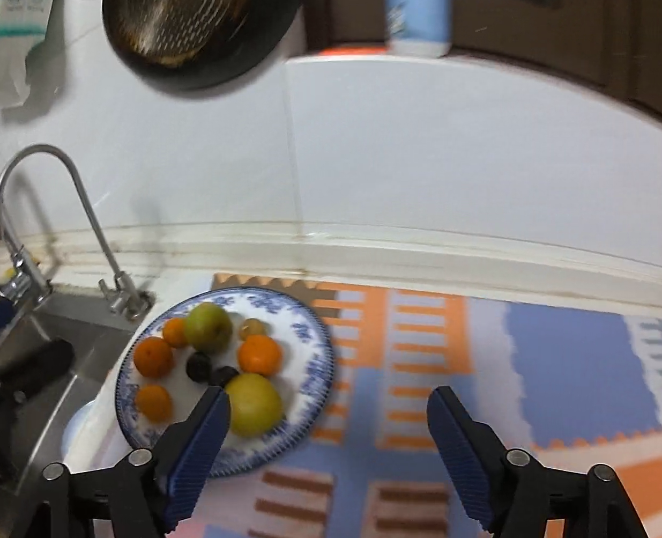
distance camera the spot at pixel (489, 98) ~10.0 in
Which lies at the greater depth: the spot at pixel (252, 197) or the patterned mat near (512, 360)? The spot at pixel (252, 197)
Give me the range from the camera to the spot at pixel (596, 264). ~12.6 in
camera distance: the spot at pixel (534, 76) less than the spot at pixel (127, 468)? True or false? False
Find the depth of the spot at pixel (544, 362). ~10.7 in
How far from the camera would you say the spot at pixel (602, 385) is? ~9.4 in
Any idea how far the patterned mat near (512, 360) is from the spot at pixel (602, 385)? ~4.5 in
